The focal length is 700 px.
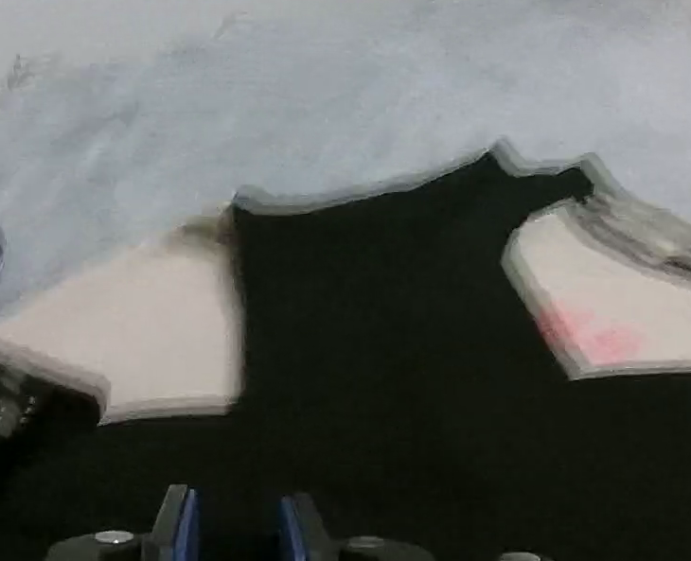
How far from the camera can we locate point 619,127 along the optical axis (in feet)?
1.743

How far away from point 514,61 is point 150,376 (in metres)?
0.568

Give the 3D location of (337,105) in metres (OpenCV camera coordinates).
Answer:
(-0.004, -0.126, 0.500)

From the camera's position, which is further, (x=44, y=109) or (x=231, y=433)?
(x=44, y=109)

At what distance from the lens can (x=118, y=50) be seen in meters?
1.319

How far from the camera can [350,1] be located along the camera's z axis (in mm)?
1840

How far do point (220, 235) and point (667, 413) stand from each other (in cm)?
20.4

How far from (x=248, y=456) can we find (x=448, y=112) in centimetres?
36.9

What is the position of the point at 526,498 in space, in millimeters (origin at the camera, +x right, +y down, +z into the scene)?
(54, 61, 193)

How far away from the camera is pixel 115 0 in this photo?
4.137 feet

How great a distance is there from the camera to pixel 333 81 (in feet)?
1.792

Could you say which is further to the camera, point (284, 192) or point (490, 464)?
point (284, 192)

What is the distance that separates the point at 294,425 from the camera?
218 millimetres

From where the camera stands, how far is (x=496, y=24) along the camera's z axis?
839 mm

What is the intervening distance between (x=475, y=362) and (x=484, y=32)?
0.627 m

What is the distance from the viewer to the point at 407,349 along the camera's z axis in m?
0.254

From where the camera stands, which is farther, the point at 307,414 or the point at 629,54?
the point at 629,54
